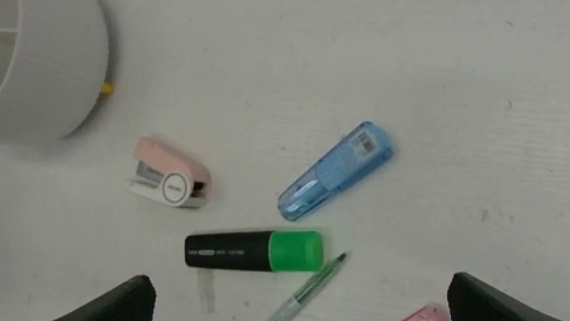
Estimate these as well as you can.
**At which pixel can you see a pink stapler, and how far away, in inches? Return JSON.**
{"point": [170, 173], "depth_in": 13.7}

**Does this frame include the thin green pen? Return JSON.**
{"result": true}

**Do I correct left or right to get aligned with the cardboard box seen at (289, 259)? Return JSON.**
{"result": null}

